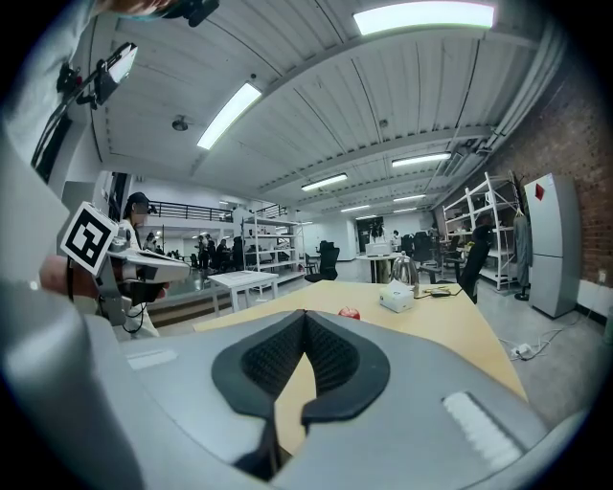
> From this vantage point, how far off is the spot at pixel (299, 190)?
approx. 4.57 m
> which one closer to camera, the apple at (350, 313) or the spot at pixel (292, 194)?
the apple at (350, 313)
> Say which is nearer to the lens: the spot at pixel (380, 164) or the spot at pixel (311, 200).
the spot at pixel (380, 164)
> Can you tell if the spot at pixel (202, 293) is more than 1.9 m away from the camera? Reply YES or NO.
YES
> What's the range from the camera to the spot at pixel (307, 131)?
approx. 2.03 m
